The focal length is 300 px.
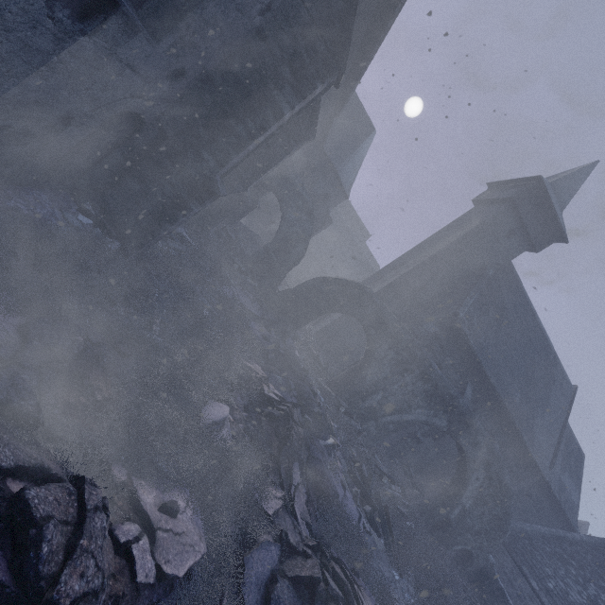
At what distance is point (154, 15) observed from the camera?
3619 mm

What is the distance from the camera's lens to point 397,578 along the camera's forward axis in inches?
316

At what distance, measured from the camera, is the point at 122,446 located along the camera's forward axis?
10.1ft

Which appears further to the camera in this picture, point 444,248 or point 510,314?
point 510,314

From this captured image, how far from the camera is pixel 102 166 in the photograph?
17.2 feet

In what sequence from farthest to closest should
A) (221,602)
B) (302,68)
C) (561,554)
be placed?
(561,554) > (302,68) > (221,602)

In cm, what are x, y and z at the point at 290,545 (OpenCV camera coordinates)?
(-17, 342, 425)

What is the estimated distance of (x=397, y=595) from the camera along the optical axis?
7.30 meters

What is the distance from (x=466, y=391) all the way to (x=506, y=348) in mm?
4217

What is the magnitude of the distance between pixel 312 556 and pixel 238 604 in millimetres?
1282

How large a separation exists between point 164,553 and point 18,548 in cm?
118

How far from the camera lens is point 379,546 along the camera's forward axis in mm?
8172

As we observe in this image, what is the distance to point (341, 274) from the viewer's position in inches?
1564

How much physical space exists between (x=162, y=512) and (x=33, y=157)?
471cm

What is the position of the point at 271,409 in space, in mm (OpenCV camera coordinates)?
(-615, 2146, 6051)

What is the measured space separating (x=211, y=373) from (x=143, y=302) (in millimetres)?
1627

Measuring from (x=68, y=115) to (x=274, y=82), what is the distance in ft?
9.92

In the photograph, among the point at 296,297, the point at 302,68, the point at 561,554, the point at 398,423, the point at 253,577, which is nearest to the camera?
the point at 253,577

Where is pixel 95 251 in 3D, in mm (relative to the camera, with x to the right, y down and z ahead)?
(-2947, -722, 4316)

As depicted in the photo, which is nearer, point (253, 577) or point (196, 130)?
point (253, 577)

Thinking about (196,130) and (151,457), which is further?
(196,130)

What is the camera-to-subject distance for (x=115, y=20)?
3092 millimetres

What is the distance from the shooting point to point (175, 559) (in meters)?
2.63
